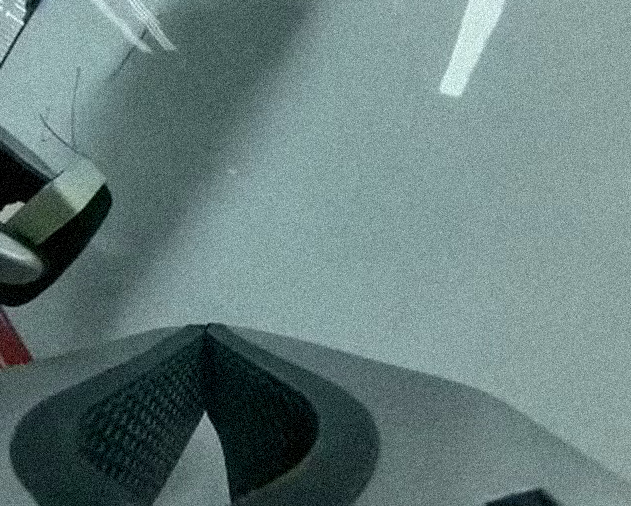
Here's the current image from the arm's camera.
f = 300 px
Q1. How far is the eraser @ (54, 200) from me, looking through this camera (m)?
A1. about 0.114 m

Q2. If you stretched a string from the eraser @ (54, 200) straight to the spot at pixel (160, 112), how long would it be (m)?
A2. about 0.180 m

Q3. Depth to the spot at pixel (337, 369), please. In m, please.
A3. about 0.084 m

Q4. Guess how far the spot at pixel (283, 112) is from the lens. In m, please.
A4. about 0.212 m

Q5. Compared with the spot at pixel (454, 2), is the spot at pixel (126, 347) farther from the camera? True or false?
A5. false

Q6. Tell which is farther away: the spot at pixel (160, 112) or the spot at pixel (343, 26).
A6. the spot at pixel (160, 112)

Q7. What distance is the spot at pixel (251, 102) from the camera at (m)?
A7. about 0.221 m

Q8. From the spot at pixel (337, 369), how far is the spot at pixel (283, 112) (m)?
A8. about 0.189 m

